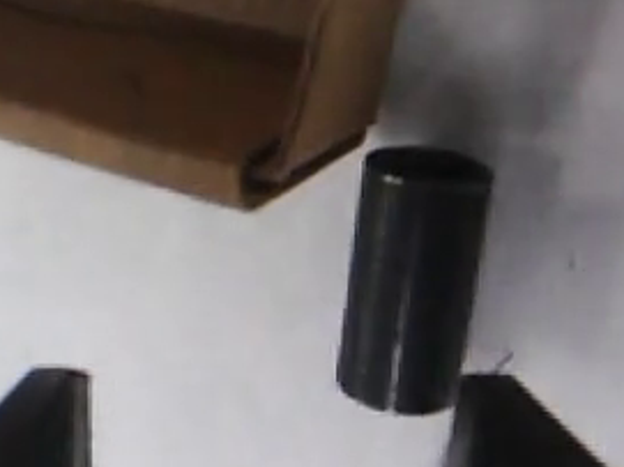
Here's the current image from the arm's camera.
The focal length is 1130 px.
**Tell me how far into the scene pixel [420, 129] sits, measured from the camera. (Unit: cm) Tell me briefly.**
Pixel [420, 129] sits 16.9 centimetres from the camera.

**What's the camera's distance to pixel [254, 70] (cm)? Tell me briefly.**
The distance from the camera to pixel [254, 70] is 16.2 centimetres.

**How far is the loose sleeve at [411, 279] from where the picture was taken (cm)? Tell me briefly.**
The z-distance from the camera to the loose sleeve at [411, 279] is 15.9 centimetres.

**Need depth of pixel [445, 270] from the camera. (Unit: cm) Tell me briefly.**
From where the picture was taken, pixel [445, 270] is about 16.0 centimetres away.

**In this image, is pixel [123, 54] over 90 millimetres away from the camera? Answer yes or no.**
Yes.

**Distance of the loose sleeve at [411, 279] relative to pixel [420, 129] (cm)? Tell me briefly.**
The direct distance between pixel [420, 129] and the loose sleeve at [411, 279] works out to 2.4 centimetres.

